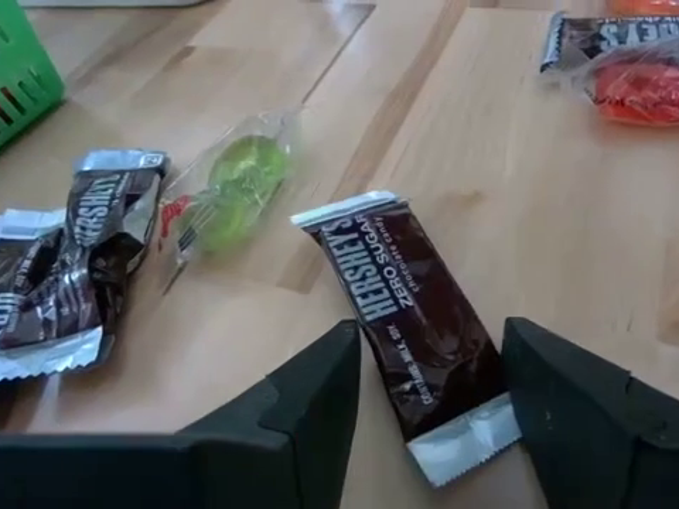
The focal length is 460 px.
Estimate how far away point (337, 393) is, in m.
0.080
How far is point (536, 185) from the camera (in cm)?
13.3
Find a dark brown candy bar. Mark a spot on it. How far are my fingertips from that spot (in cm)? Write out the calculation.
Where the fingertips would meet: at (435, 338), depth ≈ 11.0 cm
Dark brown candy bar: at (432, 344), depth ≈ 10.2 cm
Ahead = object depth − fingertip depth = 10.2 − 11.0 = -0.8 cm
Right of the fingertips ≈ -0.1 cm
Down from the fingertips ≈ 0.0 cm
Straight-line distance = √(ahead² + right² + down²) = √((-0.8)² + (-0.1)² + 0.0²) = 0.8 cm
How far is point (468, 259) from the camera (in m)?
0.123
